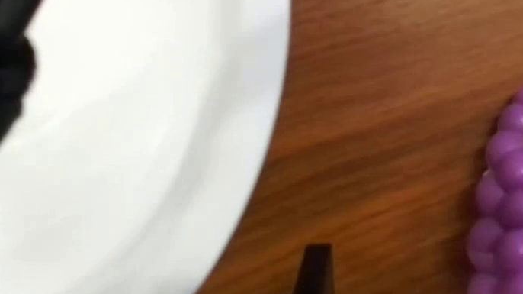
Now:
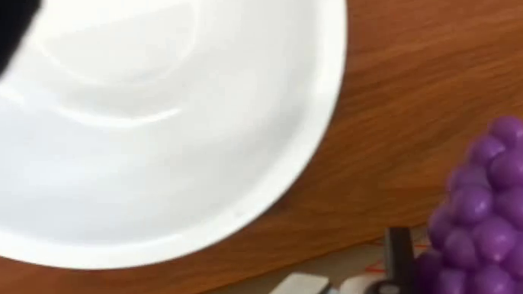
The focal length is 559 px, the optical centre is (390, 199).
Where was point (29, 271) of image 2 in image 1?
out of view
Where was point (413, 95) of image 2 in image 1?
[455, 173]
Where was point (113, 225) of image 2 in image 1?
out of view
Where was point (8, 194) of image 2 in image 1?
out of view
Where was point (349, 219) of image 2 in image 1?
out of view
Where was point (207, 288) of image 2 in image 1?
out of view
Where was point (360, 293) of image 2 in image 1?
on the gripper
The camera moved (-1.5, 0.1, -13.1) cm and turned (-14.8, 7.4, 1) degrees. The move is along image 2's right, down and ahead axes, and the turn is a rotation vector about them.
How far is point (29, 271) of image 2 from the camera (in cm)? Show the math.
Match in image 1: out of view, so can't triangulate
Depth by eye ~ 32.2 cm
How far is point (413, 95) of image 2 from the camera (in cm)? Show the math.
Match in image 1: (455, 173)
Lens distortion: small
Corrected for the turn = (455, 173) rotated by (14.8, -7.4, -1) degrees = (382, 23)
Disparity in y = 23 - 95 = -72 px
Pixels from centre = 23 - 199 = -176 px
Depth = (focal length * move down - pixels from centre * move ahead) / disparity = (559 * 0.1 - (-176) * (-13.1)) / (-72) = (55.9 - 2305.6) / (-72) = -2249.7 / (-72) = 31.2 cm
